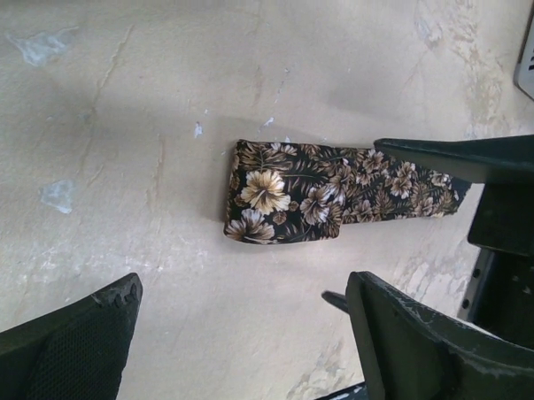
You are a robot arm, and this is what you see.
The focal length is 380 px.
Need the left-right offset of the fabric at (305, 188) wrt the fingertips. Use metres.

I'd say 0.03 metres right.

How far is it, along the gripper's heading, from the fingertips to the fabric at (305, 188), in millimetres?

Approximately 84 millimetres.

